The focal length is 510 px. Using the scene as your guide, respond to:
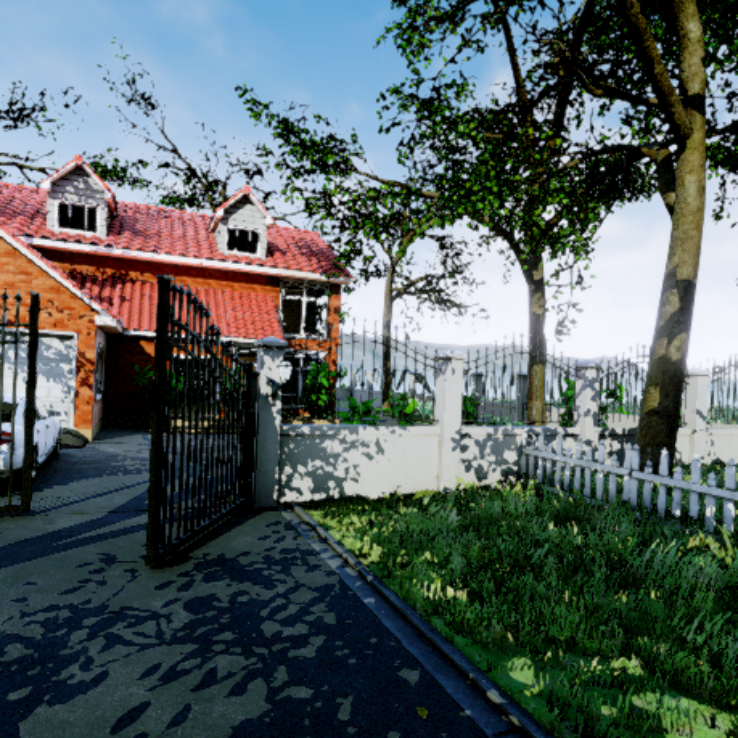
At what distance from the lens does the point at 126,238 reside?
1943 centimetres

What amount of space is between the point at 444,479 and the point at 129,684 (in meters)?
6.56

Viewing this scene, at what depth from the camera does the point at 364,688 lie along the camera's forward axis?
3345mm

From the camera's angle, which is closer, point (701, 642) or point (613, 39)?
point (701, 642)

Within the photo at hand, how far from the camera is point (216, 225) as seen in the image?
21.8 m

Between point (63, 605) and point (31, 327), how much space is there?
3968 mm

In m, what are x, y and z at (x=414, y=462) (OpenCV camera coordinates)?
(0.79, 1.66, 9.03)

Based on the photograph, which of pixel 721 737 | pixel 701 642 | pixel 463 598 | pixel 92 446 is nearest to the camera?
pixel 721 737

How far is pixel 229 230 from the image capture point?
2119 centimetres

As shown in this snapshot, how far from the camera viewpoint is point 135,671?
338cm

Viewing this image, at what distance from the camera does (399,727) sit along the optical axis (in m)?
2.99

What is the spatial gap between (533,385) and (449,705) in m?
16.3

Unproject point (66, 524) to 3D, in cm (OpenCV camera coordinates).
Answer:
(-385, 200, 641)

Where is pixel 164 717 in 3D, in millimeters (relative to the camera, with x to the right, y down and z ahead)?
(-1198, 2050, 2937)

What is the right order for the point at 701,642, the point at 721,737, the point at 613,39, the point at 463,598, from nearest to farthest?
the point at 721,737
the point at 701,642
the point at 463,598
the point at 613,39

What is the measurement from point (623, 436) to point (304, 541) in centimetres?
779

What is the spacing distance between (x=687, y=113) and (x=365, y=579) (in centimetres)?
1093

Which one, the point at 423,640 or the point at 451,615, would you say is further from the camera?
the point at 451,615

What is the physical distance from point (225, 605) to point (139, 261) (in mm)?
18012

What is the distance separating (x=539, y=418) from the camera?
18372mm

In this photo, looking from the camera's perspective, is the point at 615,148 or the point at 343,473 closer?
the point at 343,473

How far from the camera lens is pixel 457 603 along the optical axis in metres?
4.66

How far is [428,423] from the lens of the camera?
24317 mm
